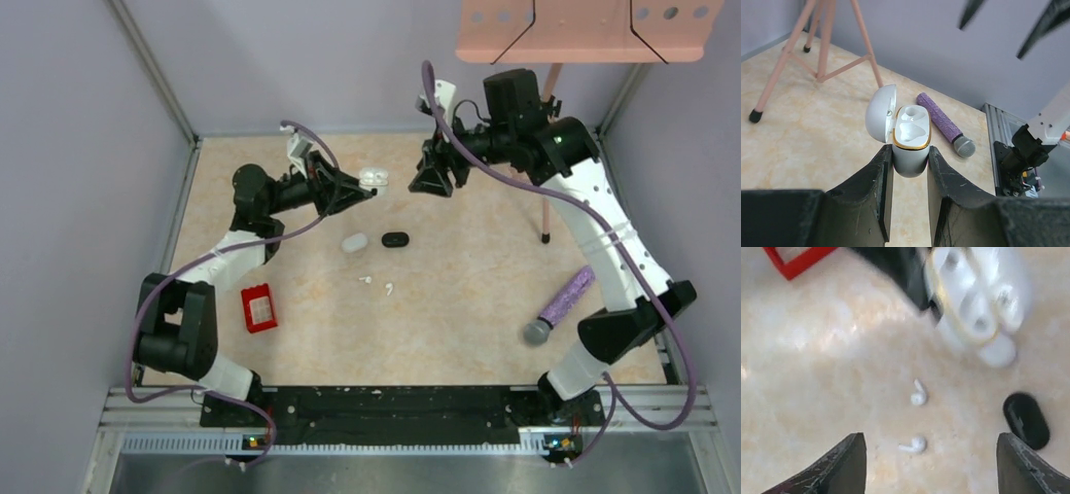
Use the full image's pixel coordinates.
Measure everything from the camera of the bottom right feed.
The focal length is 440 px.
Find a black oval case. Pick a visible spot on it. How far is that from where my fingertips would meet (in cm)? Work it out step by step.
Where the fingertips would meet: at (932, 443), depth: about 14.9 cm
Black oval case: at (1027, 420), depth: about 46.6 cm
Ahead = object depth - fingertip depth = 46.6 - 14.9 = 31.7 cm
Right of the fingertips: about 9.2 cm
Down from the fingertips: about 2.0 cm
Total distance = sqrt(ahead^2 + right^2 + down^2) = sqrt(31.7^2 + 9.2^2 + 2.0^2) = 33.1 cm
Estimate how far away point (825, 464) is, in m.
0.111
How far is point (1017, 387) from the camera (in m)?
0.499
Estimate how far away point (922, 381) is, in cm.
51.0
